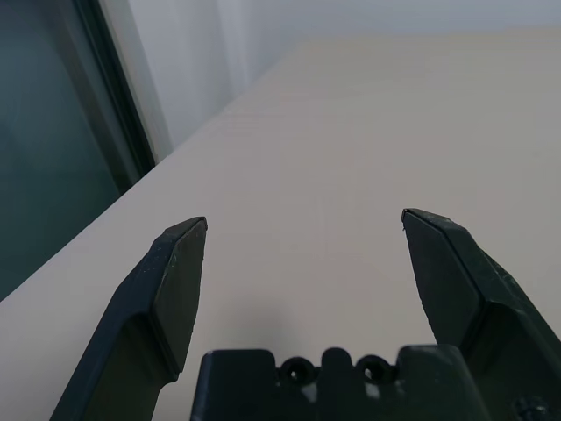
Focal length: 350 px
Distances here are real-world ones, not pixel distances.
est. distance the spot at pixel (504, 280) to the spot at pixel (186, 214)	0.271 meters.
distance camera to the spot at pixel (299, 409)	0.055 meters.
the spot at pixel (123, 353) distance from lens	0.071 meters.
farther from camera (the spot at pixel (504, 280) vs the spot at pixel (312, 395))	The spot at pixel (504, 280).
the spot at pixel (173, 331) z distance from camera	0.086 meters.
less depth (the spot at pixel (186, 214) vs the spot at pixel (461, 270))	The spot at pixel (461, 270).
